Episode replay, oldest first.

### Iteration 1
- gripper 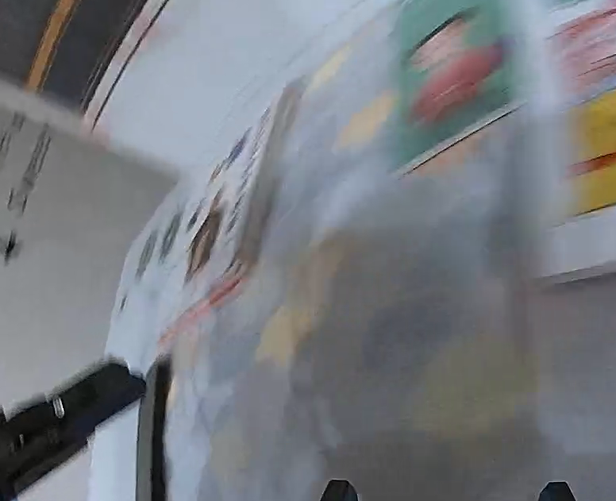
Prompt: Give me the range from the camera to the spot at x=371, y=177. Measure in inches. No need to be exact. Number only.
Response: 11

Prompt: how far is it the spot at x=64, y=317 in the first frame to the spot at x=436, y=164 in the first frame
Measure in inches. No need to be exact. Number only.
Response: 66

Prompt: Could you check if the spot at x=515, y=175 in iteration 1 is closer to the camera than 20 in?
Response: Yes.


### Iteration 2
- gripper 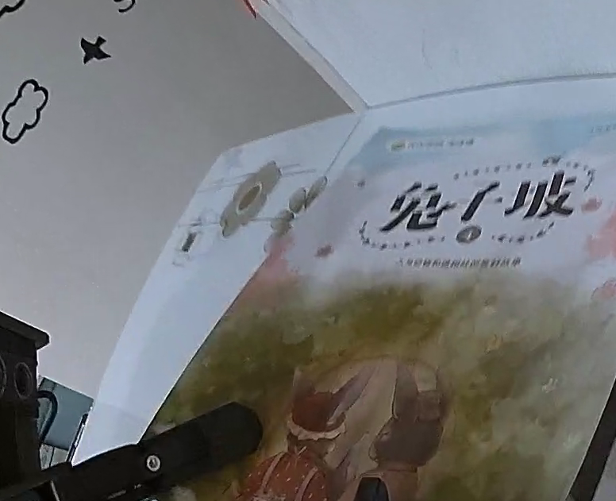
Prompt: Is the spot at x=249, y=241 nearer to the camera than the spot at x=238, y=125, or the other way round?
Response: spot at x=249, y=241


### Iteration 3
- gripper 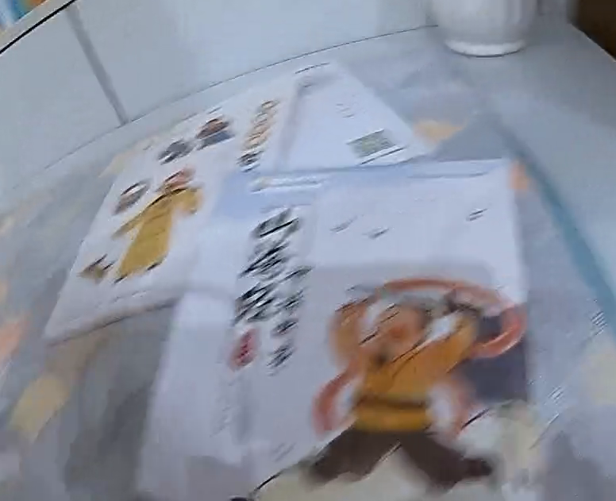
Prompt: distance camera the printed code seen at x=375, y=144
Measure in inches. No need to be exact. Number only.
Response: 13

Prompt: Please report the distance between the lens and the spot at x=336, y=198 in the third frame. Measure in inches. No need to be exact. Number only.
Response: 11


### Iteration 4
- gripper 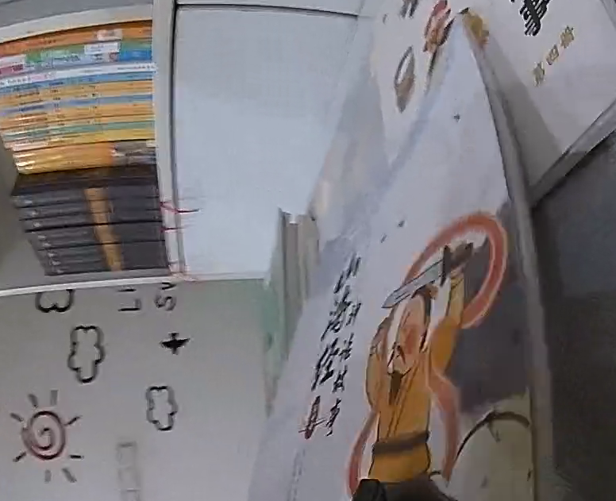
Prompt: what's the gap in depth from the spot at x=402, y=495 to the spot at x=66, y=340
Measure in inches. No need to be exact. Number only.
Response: 69

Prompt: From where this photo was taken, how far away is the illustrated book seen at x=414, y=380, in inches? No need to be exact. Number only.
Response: 5

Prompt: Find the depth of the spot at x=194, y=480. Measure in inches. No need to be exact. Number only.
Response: 65

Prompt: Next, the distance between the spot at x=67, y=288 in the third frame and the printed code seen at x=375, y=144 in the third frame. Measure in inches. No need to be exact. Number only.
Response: 9

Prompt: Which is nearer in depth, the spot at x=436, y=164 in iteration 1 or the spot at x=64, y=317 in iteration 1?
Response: spot at x=436, y=164 in iteration 1

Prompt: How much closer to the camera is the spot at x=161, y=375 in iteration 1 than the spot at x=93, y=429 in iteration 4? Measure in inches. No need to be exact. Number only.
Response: 49

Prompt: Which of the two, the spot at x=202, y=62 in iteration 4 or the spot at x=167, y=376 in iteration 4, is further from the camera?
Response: spot at x=167, y=376 in iteration 4

